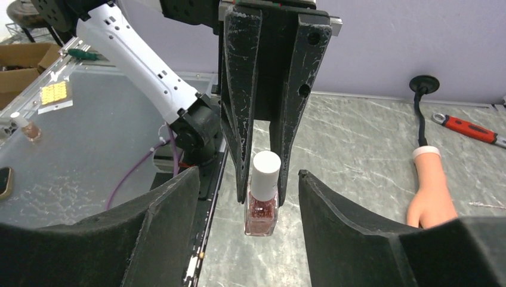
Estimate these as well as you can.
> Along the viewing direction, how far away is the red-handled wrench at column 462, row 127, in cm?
Looks like 60.0 centimeters.
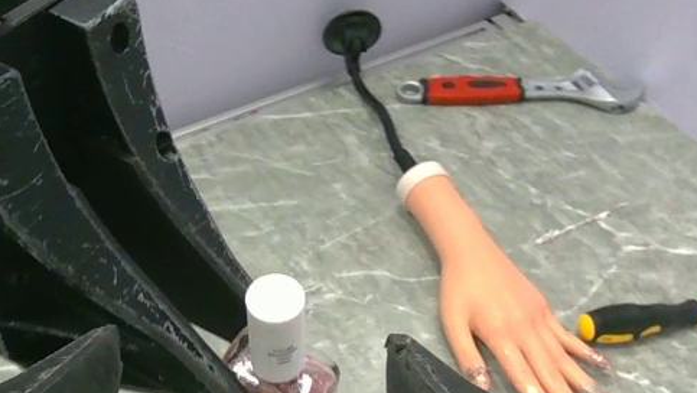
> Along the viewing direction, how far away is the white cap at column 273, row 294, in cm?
Looks like 16.3 centimeters.
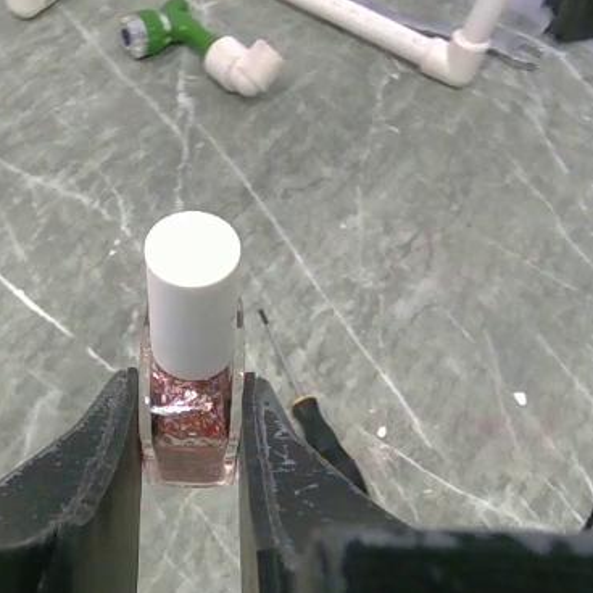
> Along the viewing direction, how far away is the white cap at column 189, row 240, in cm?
Looks like 11.0 centimeters.
